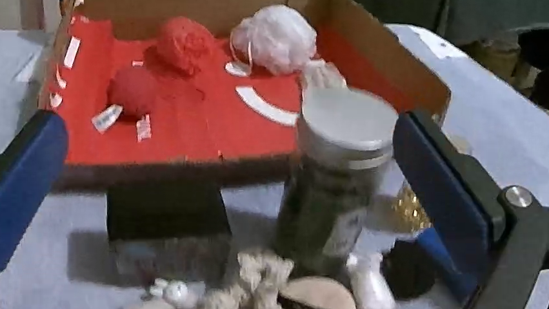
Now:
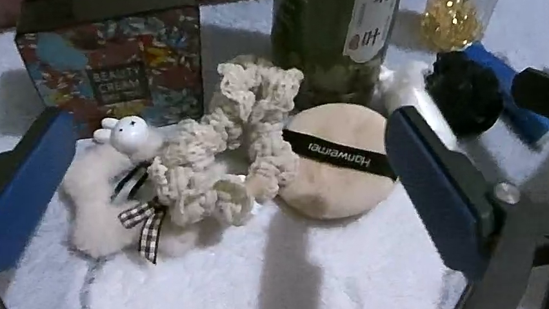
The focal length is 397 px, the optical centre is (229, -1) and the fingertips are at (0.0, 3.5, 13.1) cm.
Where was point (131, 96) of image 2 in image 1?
[178, 268]
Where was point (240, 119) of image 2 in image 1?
[250, 290]
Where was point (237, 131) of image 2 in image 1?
[247, 297]
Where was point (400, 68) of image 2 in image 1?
[363, 255]
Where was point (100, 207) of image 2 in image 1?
out of view
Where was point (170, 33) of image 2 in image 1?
[210, 243]
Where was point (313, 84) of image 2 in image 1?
[301, 264]
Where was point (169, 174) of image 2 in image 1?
out of view
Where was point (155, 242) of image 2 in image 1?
out of view
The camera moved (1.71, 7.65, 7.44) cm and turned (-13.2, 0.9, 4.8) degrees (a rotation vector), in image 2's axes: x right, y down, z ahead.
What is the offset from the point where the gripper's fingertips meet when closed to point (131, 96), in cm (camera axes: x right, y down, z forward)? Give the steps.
In image 1: (178, 268)
Lens distortion: large, but it mostly cancels out here
Corrected for the turn = (178, 268) rotated by (13.2, -0.9, -4.8) degrees = (194, 154)
Shift in x = 194 - 131 = 63 px
Pixels from centre = 194 - 229 = -35 px
Depth = (focal length × move right - pixels from centre × move ahead) / shift = (397 × 1.71 - (-35) × 7.44) / 63 = (678.87 - (-260.4)) / 63 = 939.27 / 63 = 14.9 cm
Right of the camera ≈ -3.8 cm
Down from the camera ≈ 3.8 cm
From the fingertips = (right, down, depth) - fingertips = (-3.8, 3.8, 14.9) - (0.0, 3.5, 13.1) = (-3.8, 0.3, 1.8) cm
Would the fingertips close on that exact spot? no
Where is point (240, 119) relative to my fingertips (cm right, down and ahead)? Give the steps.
In image 1: (250, 290)
Lens distortion: too large to triangulate
Estimated depth ≈ 14.6 cm
Right of the camera ≈ 0.4 cm
Down from the camera ≈ 4.6 cm
From the fingertips = (right, down, depth) - fingertips = (0.4, 4.6, 14.6) - (0.0, 3.5, 13.1) = (0.4, 1.1, 1.5) cm
Would the fingertips close on that exact spot? maybe
